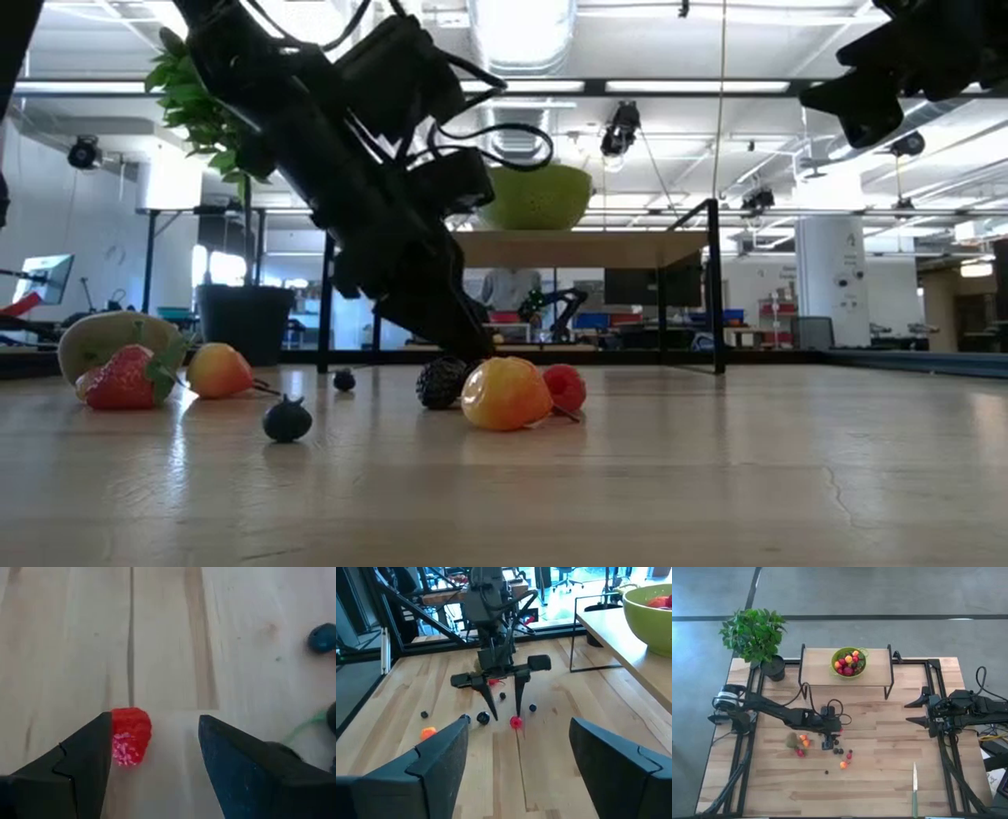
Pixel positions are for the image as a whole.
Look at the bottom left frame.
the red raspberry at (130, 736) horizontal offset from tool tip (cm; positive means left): +1
